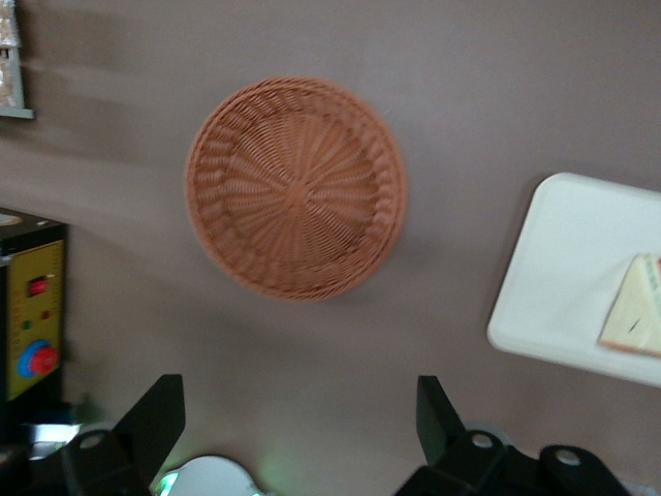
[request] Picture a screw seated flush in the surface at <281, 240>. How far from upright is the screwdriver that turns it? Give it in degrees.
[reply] 2°
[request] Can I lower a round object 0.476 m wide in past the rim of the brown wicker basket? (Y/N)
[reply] N
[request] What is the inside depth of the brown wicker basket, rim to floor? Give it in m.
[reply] 0.048 m
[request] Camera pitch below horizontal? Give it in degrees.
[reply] 75°
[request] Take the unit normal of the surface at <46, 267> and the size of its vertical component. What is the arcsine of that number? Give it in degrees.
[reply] 2°
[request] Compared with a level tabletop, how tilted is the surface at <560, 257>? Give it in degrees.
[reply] 0°
